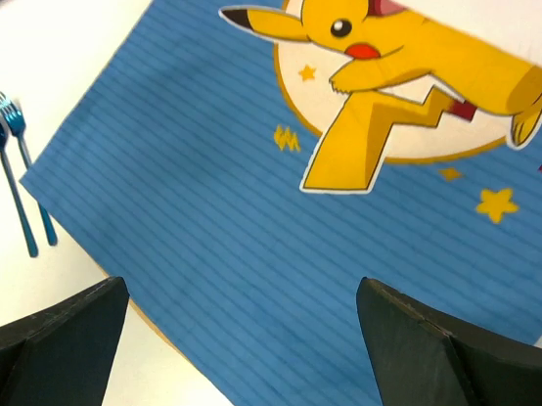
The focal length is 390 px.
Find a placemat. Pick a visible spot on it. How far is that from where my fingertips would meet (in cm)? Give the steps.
Where the fingertips would meet: pixel (239, 285), depth ≈ 14.9 cm
Placemat: pixel (182, 174), depth ≈ 38.5 cm
Ahead = object depth - fingertip depth = 38.5 - 14.9 = 23.6 cm
Right of the fingertips ≈ -5.7 cm
Down from the fingertips ≈ -7.7 cm
Total distance = sqrt(ahead^2 + right^2 + down^2) = sqrt(23.6^2 + (-5.7)^2 + (-7.7)^2) = 25.5 cm
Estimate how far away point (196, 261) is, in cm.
36.5
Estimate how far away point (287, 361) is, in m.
0.32
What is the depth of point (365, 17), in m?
0.35
